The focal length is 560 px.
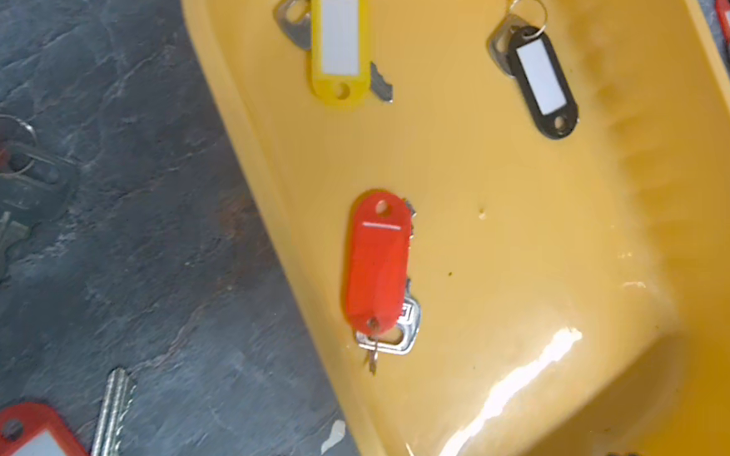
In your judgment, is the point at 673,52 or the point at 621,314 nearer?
the point at 673,52

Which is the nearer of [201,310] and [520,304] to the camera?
[201,310]

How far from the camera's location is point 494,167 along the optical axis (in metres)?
0.228

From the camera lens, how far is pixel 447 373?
0.220 m

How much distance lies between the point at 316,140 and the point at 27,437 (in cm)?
12.2

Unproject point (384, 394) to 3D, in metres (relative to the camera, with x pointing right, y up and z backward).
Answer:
(0.009, -0.057, -0.214)

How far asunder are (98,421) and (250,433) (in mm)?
46

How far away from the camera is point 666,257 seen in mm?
234

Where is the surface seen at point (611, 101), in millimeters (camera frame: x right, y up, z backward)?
(109, 52, -229)

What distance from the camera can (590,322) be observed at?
9.29 inches

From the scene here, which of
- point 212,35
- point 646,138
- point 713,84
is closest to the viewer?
point 212,35

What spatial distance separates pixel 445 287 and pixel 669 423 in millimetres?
113

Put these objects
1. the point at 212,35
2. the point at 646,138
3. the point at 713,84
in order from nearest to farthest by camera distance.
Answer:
the point at 212,35 < the point at 713,84 < the point at 646,138

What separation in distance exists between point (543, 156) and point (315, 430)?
136 millimetres

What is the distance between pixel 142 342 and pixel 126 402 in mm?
17

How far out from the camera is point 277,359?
0.210 meters

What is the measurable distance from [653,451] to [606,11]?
0.173 meters

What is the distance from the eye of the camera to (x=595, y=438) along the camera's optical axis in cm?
23.4

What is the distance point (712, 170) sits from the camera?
0.198 m

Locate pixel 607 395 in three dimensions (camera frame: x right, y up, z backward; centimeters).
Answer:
(10.6, -6.8, -23.7)

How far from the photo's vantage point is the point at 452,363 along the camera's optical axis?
220 millimetres

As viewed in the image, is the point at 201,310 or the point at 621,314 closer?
the point at 201,310

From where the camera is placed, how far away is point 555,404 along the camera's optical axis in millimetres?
231
